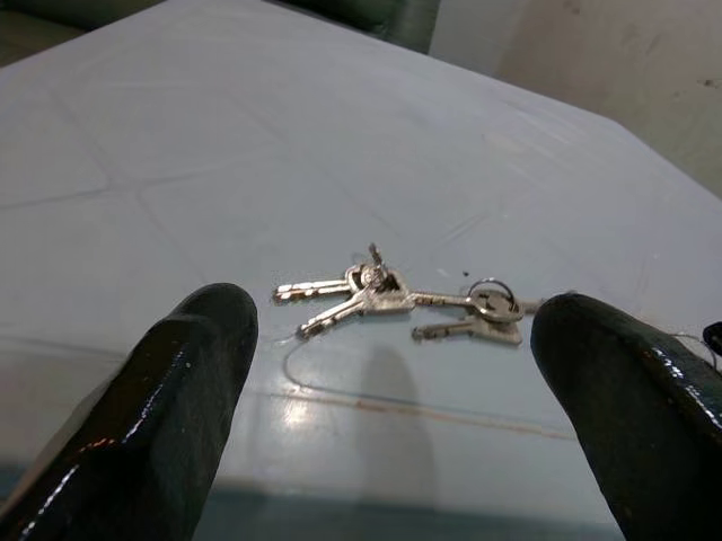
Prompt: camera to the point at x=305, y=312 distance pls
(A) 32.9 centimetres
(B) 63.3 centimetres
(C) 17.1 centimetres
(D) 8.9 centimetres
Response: C

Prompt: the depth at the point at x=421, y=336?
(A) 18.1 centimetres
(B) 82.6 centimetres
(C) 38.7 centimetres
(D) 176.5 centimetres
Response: A

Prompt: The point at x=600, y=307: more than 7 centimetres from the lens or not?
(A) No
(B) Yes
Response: B

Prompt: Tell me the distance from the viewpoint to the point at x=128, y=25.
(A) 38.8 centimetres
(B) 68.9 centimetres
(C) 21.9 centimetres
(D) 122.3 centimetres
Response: A

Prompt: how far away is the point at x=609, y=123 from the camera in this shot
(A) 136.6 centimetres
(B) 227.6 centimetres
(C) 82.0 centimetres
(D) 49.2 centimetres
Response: C

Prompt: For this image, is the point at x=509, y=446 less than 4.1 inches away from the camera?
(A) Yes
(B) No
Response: B

